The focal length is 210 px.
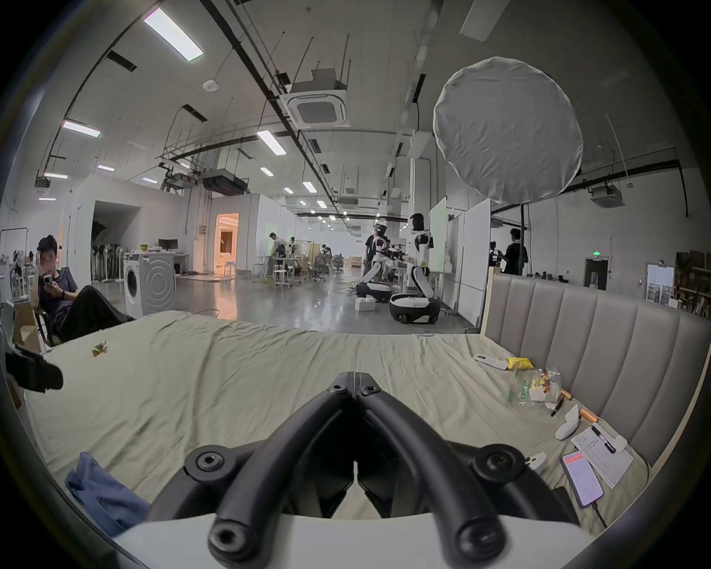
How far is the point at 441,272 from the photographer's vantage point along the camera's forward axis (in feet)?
11.680

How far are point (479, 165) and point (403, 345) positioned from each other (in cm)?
105.1

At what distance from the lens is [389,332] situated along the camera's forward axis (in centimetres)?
250.5

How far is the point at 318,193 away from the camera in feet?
24.790

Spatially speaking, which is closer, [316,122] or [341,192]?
[316,122]

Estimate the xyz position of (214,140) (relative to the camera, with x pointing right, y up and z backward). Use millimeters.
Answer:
(-4377, 4500, -4525)

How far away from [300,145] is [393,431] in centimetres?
569.1

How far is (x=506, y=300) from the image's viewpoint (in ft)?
2.766

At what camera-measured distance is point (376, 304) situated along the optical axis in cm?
393.7

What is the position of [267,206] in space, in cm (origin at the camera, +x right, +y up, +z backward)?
(-324.6, 287.6, -693.3)

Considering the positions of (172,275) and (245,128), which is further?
(245,128)

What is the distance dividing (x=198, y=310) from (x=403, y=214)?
691.9cm

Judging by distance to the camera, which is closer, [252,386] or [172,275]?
[252,386]

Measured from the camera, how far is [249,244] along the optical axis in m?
6.616

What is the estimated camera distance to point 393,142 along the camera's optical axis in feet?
18.616

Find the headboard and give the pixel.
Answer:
[597, 346]

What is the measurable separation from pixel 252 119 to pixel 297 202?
3.859 metres

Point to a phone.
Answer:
[581,479]

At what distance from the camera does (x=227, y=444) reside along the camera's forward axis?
0.947 ft
